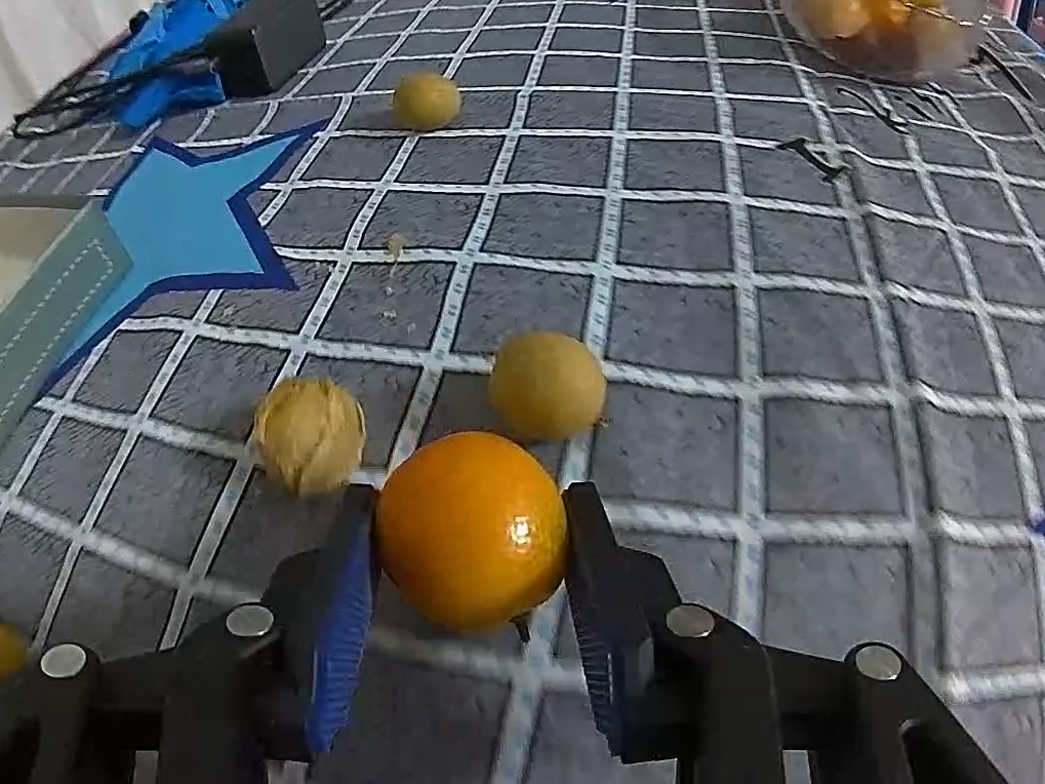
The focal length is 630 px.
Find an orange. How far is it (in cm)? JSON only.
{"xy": [467, 518], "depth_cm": 10.0}
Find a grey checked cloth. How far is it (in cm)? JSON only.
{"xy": [860, 375], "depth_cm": 14.8}
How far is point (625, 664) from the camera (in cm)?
7.2
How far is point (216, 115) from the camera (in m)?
0.309
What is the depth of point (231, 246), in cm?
22.3
